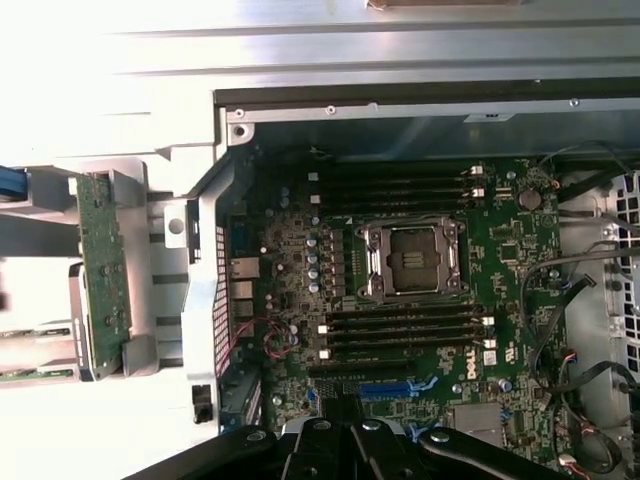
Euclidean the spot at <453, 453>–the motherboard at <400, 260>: 27.3 cm
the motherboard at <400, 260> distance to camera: 36.0 cm
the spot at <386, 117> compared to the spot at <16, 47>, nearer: the spot at <386, 117>
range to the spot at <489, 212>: 36.6 cm
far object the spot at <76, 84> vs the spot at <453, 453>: the spot at <76, 84>
